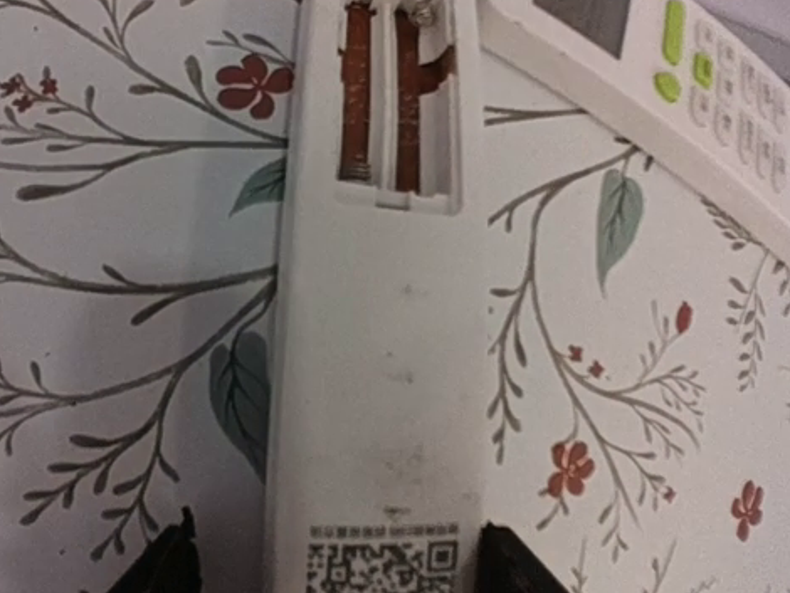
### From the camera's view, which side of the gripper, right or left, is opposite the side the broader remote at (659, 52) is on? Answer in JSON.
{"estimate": "left"}

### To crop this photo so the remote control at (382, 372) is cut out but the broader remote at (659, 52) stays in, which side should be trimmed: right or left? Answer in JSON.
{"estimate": "left"}

